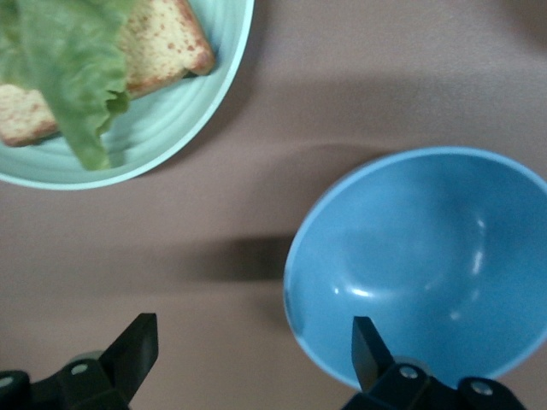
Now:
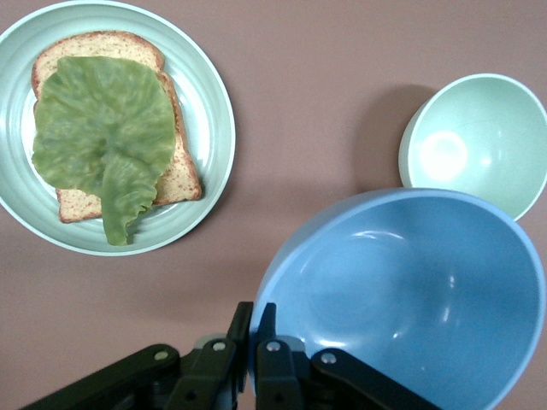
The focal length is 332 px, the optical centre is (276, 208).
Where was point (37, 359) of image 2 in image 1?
[58, 332]
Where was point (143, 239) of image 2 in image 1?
[138, 155]
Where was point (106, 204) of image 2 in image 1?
[51, 99]
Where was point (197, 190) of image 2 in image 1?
[201, 50]
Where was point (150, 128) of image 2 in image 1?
out of view
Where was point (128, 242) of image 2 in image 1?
[115, 162]
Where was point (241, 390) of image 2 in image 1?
on the gripper
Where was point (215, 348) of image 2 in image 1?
on the gripper
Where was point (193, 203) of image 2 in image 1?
[204, 81]
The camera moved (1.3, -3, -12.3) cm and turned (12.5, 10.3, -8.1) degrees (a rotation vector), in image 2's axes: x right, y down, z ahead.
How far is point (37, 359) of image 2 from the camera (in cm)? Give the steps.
In image 1: (58, 332)
Lens distortion: small
Corrected for the turn = (58, 332) rotated by (-12.5, -10.3, 8.1) degrees = (-102, 406)
Disparity in x = -102 - 37 = -139 px
Pixels from centre = -102 - 276 = -378 px
Depth = (focal length * move right - pixels from centre * move ahead) / disparity = (332 * 1.3 - (-378) * (-12.3)) / (-139) = (431.6 - 4649.4) / (-139) = -4217.8 / (-139) = 30.3 cm
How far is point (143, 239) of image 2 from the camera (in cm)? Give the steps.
In image 1: (138, 155)
Lens distortion: small
Corrected for the turn = (138, 155) rotated by (-12.5, -10.3, 8.1) degrees = (70, 201)
Disparity in x = 70 - 143 = -73 px
Pixels from centre = 70 - 276 = -206 px
Depth = (focal length * move right - pixels from centre * move ahead) / disparity = (332 * 1.3 - (-206) * (-12.3)) / (-73) = (431.6 - 2533.8) / (-73) = -2102.2 / (-73) = 28.8 cm
